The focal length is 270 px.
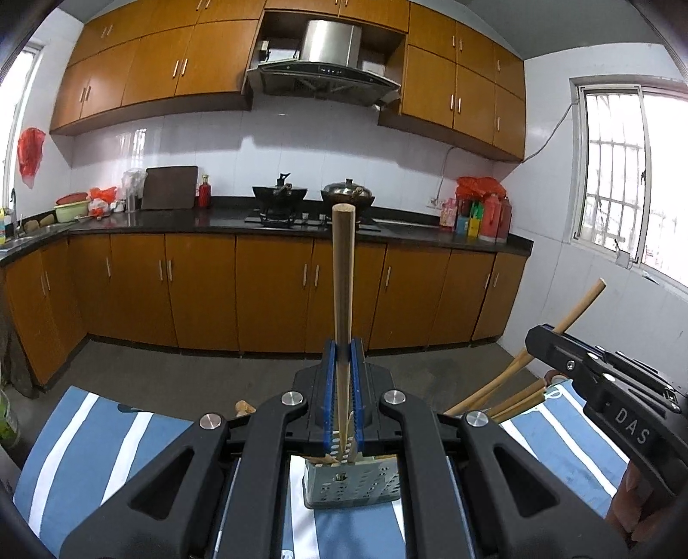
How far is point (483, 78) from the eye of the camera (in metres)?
1.29

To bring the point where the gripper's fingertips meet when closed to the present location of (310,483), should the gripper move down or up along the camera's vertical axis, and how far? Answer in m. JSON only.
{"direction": "down", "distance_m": 0.177}

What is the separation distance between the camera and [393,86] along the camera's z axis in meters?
1.16

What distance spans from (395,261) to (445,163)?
1069 mm

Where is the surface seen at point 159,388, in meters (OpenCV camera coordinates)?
(-0.937, 0.556, 1.031)

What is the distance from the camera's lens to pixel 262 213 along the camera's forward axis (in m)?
1.45

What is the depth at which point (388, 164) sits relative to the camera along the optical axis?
1762 millimetres

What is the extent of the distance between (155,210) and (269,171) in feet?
2.76

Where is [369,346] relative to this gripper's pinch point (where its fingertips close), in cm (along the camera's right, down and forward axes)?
(15.8, 37.0, 144.2)

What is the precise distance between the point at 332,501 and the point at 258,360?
130.5 cm

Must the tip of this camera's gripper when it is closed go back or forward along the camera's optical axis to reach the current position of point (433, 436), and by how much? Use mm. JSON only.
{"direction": "back", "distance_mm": 70}

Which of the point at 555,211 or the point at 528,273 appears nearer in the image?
the point at 555,211

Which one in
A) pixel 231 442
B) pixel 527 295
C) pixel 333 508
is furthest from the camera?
pixel 527 295

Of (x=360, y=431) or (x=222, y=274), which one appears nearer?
(x=360, y=431)

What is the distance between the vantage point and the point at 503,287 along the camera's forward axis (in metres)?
1.66

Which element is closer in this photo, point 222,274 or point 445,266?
point 222,274

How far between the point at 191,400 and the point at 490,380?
1.74 m

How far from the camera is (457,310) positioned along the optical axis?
1628 millimetres

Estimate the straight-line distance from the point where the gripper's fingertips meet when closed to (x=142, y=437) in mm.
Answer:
391

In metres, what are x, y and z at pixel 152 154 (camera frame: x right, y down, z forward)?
(-1.340, -0.881, 1.355)

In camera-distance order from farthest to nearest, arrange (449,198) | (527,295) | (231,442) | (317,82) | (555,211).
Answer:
(449,198)
(527,295)
(555,211)
(317,82)
(231,442)

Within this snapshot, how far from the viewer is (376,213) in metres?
1.85

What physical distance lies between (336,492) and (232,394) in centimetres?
111.5

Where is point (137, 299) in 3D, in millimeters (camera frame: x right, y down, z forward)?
(-1134, 113, 1141)

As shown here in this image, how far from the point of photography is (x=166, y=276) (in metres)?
1.15

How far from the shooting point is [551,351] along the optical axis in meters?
0.11

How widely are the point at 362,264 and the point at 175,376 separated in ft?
3.87
